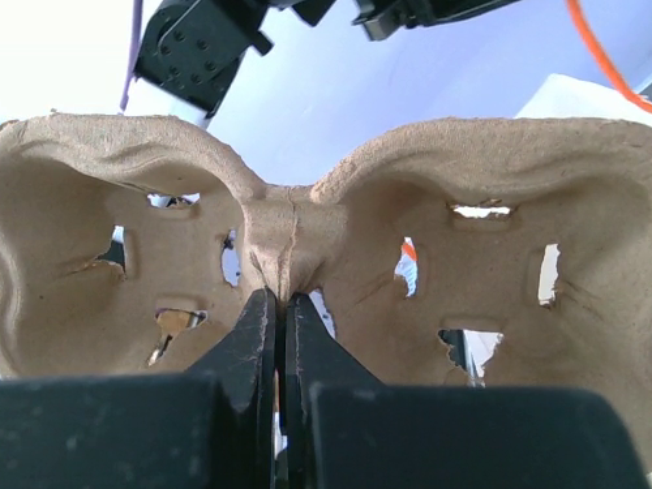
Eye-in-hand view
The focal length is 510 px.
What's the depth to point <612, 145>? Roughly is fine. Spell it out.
one hundred seventeen millimetres
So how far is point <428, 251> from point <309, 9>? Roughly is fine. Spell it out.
one hundred ninety-nine millimetres
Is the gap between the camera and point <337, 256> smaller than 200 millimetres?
yes
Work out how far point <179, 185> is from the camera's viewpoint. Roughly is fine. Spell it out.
one hundred fifty-eight millimetres
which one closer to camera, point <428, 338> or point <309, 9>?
point <428, 338>
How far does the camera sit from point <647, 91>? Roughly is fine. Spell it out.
five hundred eighty-five millimetres
